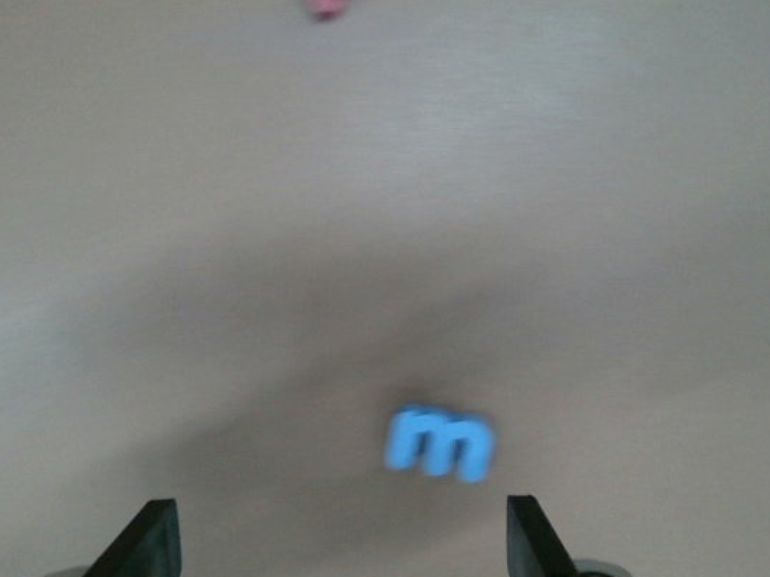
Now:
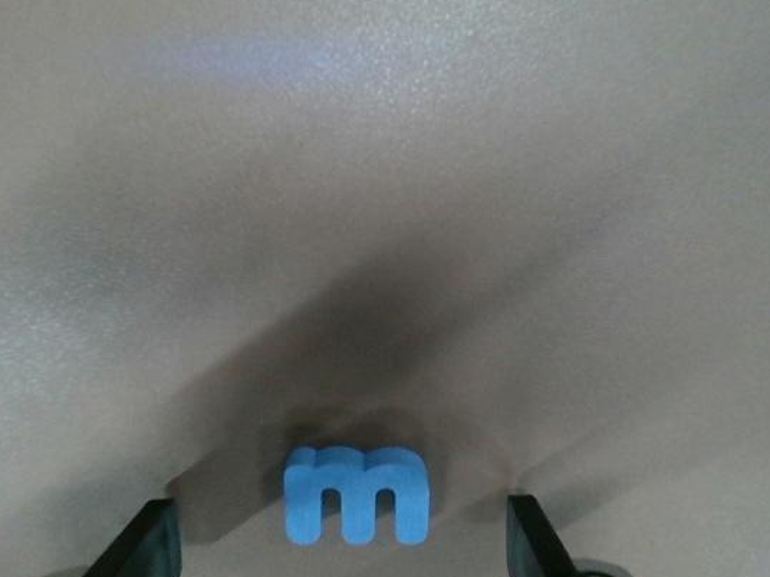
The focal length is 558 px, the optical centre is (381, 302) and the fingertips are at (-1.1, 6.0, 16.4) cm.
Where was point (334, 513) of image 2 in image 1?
[420, 452]
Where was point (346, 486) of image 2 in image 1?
[436, 432]
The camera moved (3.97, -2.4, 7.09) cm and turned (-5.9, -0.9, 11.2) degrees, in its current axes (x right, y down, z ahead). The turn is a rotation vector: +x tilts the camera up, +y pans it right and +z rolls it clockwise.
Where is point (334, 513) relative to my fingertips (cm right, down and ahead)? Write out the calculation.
Match in image 1: (420, 452)
Lens distortion: small
Corrected for the turn = (420, 452) rotated by (5.9, 0.9, -11.2) degrees = (450, 381)
Parallax in y = 381 - 513 = -132 px
Pixels from centre = 381 - 302 = 79 px
Depth = (focal length × move down - pixels from centre × move ahead) / parallax = (558 × (-2.4) - 79 × 7.09) / (-132) = (-1339.2 - 560.11) / (-132) = -1899.31 / (-132) = 14.4 cm
Right of the camera = (x - centre x) × depth / focal length = (334 - 381) × 14.4 / 558 = -1.2 cm
Down from the camera = (y - centre y) × depth / focal length = (513 - 302) × 14.4 / 558 = 5.4 cm
From the fingertips = (right, down, depth) - fingertips = (-1.2, 5.4, 14.4) - (-1.1, 6.0, 16.4) = (-0.1, -0.6, -2.0) cm
Would closing now pinch that exact spot? yes
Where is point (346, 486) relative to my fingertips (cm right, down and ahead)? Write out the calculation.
Match in image 1: (436, 432)
Lens distortion: small
Corrected for the turn = (436, 432) rotated by (5.9, 0.9, -11.2) degrees = (462, 359)
Parallax in y = 359 - 486 = -127 px
Pixels from centre = 359 - 302 = 57 px
Depth = (focal length × move down - pixels from centre × move ahead) / parallax = (558 × (-2.4) - 57 × 7.09) / (-127) = (-1339.2 - 404.13) / (-127) = -1743.33 / (-127) = 13.7 cm
Right of the camera = (x - centre x) × depth / focal length = (346 - 381) × 13.7 / 558 = -0.9 cm
Down from the camera = (y - centre y) × depth / focal length = (486 - 302) × 13.7 / 558 = 4.5 cm
From the fingertips = (right, down, depth) - fingertips = (-0.9, 4.5, 13.7) - (-1.1, 6.0, 16.4) = (0.2, -1.5, -2.7) cm
Would closing now pinch that exact spot? maybe
